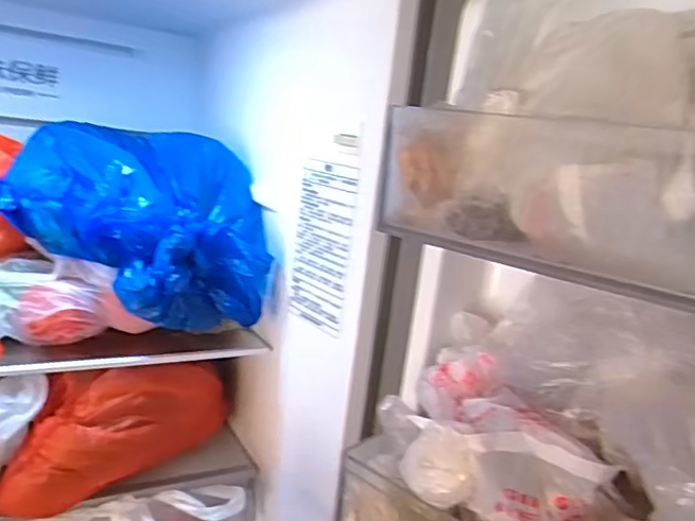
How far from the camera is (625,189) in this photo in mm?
207

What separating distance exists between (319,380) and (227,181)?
22.5 centimetres

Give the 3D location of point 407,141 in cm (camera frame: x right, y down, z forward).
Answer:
(2.7, -5.4, 26.9)

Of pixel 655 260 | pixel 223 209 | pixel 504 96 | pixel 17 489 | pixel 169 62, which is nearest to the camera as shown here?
pixel 655 260

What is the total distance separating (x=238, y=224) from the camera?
1.883 ft

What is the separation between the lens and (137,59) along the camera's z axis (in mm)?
781

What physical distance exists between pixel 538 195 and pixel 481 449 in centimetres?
11.3

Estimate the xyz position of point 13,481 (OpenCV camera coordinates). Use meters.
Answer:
(-0.279, 0.184, 0.498)

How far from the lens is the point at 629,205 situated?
20.7 centimetres

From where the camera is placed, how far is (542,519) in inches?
10.24

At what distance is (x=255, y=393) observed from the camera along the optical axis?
2.092 feet

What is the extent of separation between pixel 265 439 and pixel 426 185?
0.430m

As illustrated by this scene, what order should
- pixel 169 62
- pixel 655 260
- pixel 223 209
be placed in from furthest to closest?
pixel 169 62, pixel 223 209, pixel 655 260

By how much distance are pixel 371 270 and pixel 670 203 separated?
288mm

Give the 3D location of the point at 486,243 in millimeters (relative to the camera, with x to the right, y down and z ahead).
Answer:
(59, -7, 249)

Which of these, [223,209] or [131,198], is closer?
[131,198]

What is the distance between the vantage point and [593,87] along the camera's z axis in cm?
22.8

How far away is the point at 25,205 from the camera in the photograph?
527 millimetres

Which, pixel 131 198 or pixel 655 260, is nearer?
pixel 655 260

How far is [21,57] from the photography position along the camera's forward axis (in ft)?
2.400

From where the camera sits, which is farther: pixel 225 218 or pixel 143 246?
pixel 225 218
